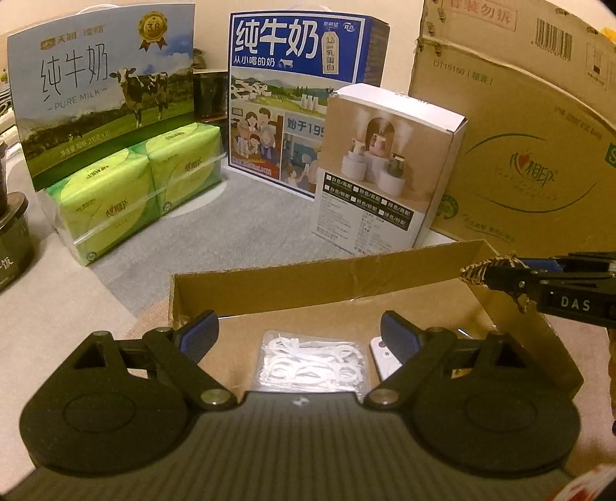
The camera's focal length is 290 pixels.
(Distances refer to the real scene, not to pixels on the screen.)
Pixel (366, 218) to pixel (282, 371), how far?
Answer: 7.5 inches.
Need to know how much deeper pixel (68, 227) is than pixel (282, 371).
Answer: 1.8 inches.
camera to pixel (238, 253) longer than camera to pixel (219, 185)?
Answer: No.
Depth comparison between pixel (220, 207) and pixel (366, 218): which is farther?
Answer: Pixel (220, 207).
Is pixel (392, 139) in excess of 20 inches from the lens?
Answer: No.
